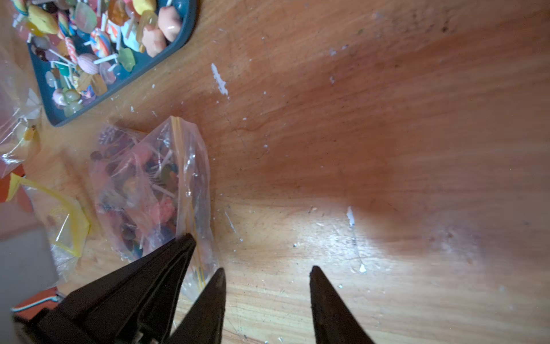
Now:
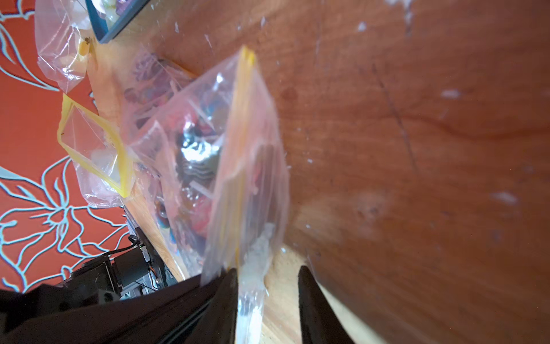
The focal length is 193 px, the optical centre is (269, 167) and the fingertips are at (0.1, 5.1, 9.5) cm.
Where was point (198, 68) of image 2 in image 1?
[148, 129]
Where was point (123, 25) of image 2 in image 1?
[83, 111]
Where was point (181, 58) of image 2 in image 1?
[136, 126]
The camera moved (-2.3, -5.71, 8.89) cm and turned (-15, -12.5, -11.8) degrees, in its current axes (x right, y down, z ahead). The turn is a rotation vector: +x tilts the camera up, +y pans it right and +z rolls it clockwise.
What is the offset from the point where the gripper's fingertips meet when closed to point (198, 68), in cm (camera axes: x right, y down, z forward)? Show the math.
In image 1: (148, 129)
Lens distortion: small
Corrected for the turn = (148, 129) rotated by (15, 12.5, 11.8) degrees = (206, 59)
Disparity in y = 59 - 68 = -9 px, too small to triangulate
Estimated depth ≈ 13.3 cm
Right of the camera ≈ -4.9 cm
Down from the camera ≈ -6.4 cm
From the fingertips = (right, down, depth) - fingertips = (-4.9, -6.4, 13.3) - (0.1, 5.1, 9.5) = (-5.0, -11.5, 3.8) cm
Would the fingertips close on that exact spot? no
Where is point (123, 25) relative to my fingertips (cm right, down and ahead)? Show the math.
In image 1: (83, 111)
Lens distortion: small
Corrected for the turn = (83, 111) rotated by (15, 12.5, 11.8) degrees = (152, 32)
Disparity in x = 152 - 123 = 29 px
Pixels from centre = 152 - 269 = -117 px
Depth = (focal length * move right - pixels from centre * move ahead) / disparity = (193 * (-2.3) - (-117) * 8.89) / 29 = (-443.9 - (-1040.13)) / 29 = 596.23 / 29 = 20.6 cm
Right of the camera ≈ -15.7 cm
Down from the camera ≈ -14.2 cm
From the fingertips = (right, down, depth) - fingertips = (-15.7, -14.2, 20.6) - (0.1, 5.1, 9.5) = (-15.8, -19.3, 11.1) cm
Would the fingertips close on that exact spot? no
